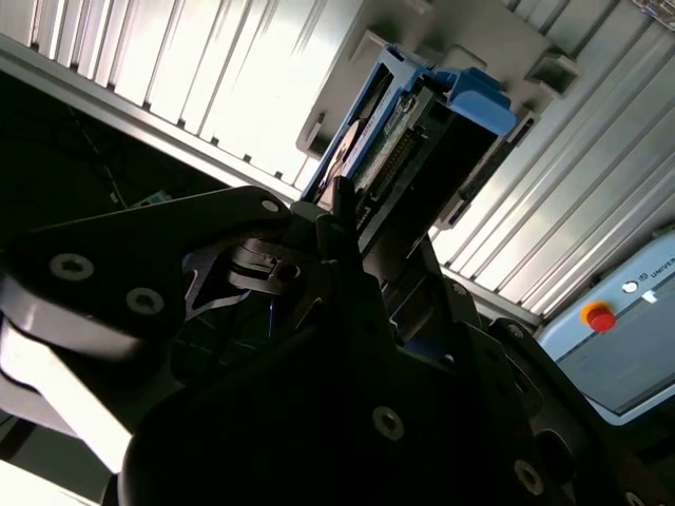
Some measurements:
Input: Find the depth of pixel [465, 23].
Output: 390 millimeters
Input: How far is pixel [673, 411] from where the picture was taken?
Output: 1837 millimeters
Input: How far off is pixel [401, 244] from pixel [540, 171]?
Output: 394 millimeters
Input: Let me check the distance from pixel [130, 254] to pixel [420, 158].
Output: 86 millimeters
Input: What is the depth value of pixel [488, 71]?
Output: 408 millimeters
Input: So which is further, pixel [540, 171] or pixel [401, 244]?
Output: pixel [540, 171]
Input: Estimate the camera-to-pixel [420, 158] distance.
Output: 127 millimeters
